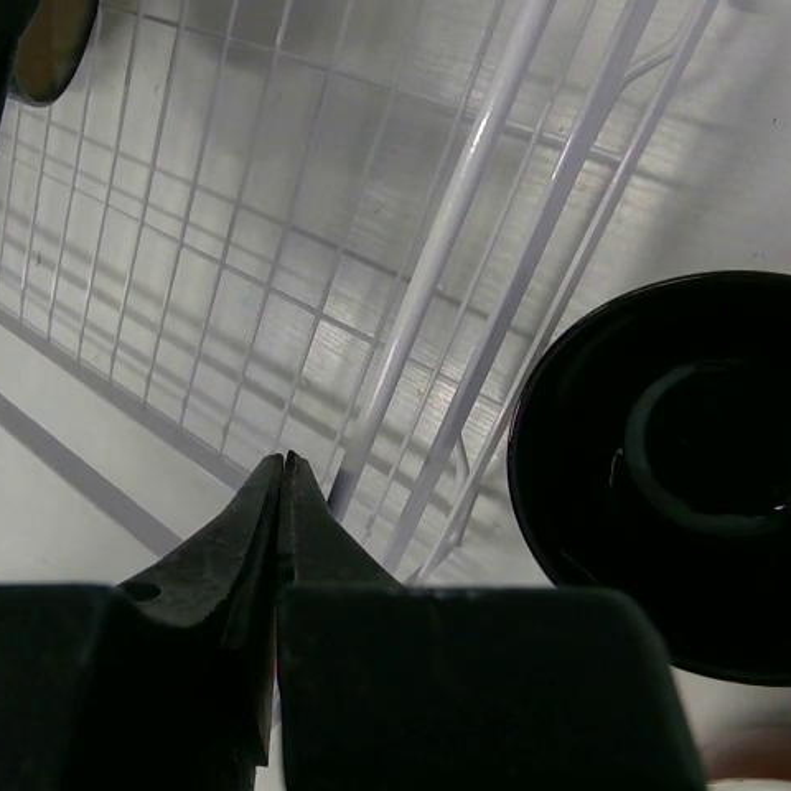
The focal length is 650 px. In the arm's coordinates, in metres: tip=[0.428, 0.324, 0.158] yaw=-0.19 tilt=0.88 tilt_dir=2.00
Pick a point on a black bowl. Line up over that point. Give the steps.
Black bowl: at (666, 485)
Where the gripper would land: (500, 382)
Error right in the picture ≈ 0.064 m
Error up in the picture ≈ -0.026 m
Picture right, in the arm's axes = (cos(yaw), sin(yaw)) = (cos(-0.19), sin(-0.19)) = (0.982, -0.189)
Picture up, in the arm's axes = (-sin(yaw), cos(yaw)) = (0.189, 0.982)
Move = error right × picture right + error up × picture up = 0.064 × (0.982, -0.189) + (-0.026) × (0.189, 0.982) = (0.058, -0.038) m
Target = tip + move = (0.428, 0.324) + (0.058, -0.038) = (0.486, 0.286) m
Length of the move = √(0.058² + (-0.038)²) = 0.069 m
Lined up already (within 0.02 m)? 0.069 ≥ 0.02, so no
